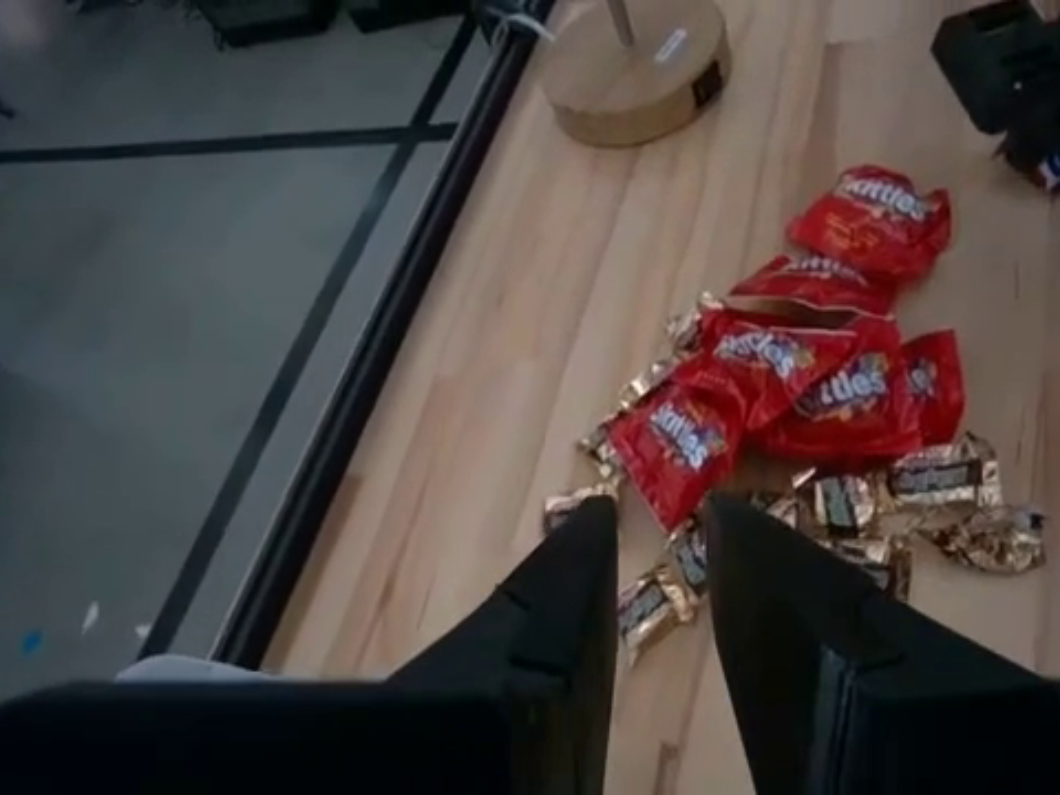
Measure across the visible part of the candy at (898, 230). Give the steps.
Actual size ≈ 7.3 cm
Edge pixels: (824, 195), (942, 251)
Size in the image = √((942 − 824)² + (251 − 195)²) = 131 px
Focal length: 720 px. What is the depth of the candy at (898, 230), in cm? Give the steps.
Distance = focal length × actual size ÷ size in the image = 720 × 7.3 ÷ 131 = 40.1 cm
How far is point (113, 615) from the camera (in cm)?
159.3
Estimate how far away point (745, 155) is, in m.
0.48
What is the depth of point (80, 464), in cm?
187.3
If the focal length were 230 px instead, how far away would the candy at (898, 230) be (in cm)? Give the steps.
Distance = focal length × actual size ÷ size in the image = 230 × 7.3 ÷ 131 = 12.8 cm
